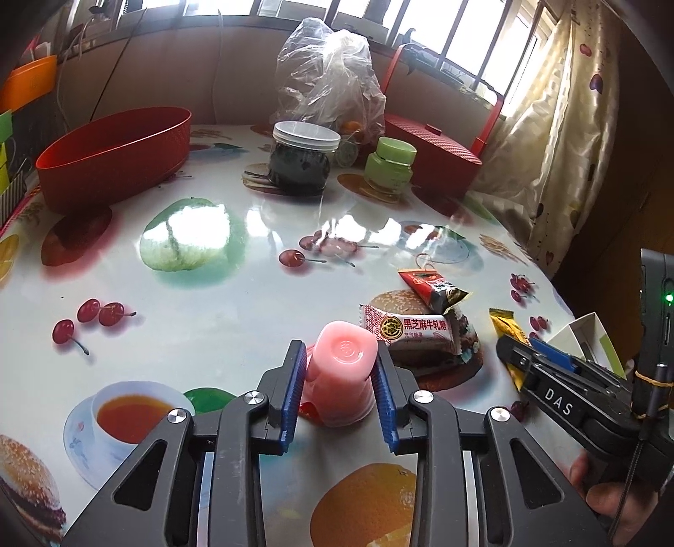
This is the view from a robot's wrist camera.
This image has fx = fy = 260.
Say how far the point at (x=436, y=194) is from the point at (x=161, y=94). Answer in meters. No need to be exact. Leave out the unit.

0.51

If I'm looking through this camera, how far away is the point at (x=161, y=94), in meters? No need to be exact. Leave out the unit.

0.29

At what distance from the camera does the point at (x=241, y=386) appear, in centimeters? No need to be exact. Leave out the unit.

12

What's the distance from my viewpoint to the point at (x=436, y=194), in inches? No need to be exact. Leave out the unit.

14

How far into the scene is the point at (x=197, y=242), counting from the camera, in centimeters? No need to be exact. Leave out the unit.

17

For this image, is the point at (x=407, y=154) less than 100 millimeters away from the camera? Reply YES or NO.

NO

